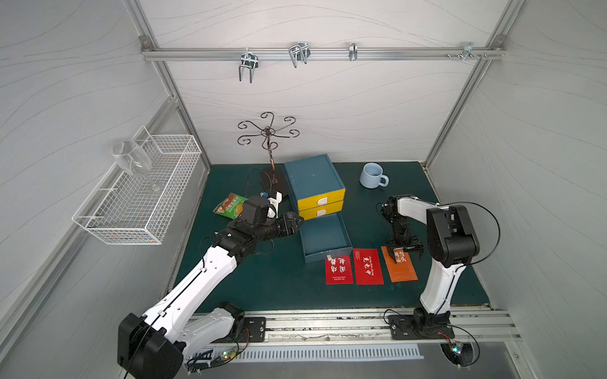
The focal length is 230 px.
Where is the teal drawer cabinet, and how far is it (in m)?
(316, 189), 0.851 m
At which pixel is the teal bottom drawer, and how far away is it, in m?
(322, 237), 0.958 m
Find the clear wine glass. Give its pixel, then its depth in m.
(138, 162), 0.629 m
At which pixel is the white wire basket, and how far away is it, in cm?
(143, 207), 68.2 cm
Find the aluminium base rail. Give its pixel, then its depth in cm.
(285, 329), 76.2 cm
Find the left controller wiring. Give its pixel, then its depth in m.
(197, 360), 0.698 m
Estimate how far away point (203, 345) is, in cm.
54.2
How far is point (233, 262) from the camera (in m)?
0.512
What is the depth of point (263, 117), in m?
0.967
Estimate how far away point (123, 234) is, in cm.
56.6
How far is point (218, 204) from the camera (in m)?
1.038
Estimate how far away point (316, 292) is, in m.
0.831
